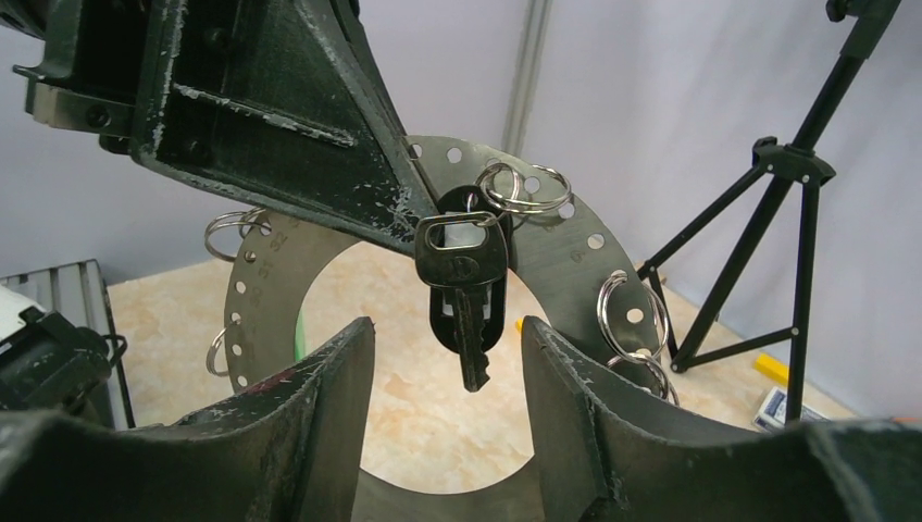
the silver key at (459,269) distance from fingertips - 3.4 centimetres.
